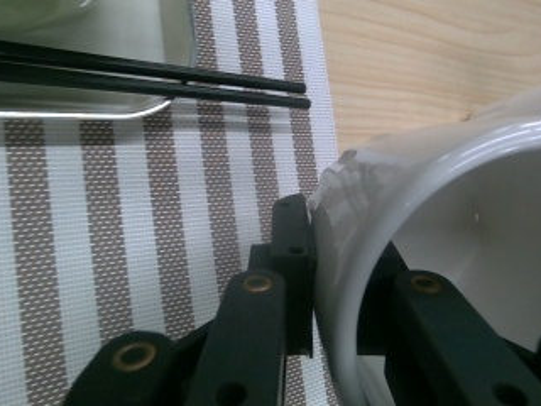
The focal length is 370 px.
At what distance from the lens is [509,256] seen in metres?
0.143

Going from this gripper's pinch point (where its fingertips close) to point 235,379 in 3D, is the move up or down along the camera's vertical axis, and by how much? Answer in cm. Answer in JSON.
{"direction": "down", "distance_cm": 1.7}

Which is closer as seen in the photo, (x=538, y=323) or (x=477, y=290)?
(x=538, y=323)

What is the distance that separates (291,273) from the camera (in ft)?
0.264

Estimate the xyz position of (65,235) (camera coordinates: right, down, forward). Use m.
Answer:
(-0.073, 0.012, 0.132)

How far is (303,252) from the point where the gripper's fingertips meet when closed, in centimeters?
3.2

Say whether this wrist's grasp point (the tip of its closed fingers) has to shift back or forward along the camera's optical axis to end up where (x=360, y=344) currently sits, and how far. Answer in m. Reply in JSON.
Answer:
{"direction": "back", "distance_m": 0.035}

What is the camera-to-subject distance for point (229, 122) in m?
0.164

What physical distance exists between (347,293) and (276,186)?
0.105 m

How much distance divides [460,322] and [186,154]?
0.122 meters

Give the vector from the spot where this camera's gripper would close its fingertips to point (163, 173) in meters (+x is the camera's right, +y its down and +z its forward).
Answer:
(-0.056, -0.019, 0.036)

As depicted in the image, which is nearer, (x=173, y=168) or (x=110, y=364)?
(x=110, y=364)

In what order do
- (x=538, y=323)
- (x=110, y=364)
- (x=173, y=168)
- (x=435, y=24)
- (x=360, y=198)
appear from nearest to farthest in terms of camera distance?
(x=110, y=364) → (x=360, y=198) → (x=538, y=323) → (x=173, y=168) → (x=435, y=24)

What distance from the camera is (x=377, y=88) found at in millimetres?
207

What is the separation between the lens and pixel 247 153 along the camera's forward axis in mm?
166

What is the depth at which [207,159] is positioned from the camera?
15.8cm

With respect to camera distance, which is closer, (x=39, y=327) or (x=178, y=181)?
(x=39, y=327)

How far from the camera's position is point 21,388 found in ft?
0.400

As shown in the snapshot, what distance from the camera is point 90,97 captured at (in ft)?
0.448

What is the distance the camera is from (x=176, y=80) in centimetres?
13.3

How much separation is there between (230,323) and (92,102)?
111 millimetres

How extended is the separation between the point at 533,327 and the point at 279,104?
0.122m

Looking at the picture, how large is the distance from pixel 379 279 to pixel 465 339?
0.078 feet

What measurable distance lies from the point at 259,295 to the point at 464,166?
0.045m

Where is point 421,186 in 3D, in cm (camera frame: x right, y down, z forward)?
(2.8, -0.3, 6.7)

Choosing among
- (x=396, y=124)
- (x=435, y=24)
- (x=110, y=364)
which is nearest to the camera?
(x=110, y=364)

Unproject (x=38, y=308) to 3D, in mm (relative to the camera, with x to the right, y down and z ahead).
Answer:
(-79, 36, 126)
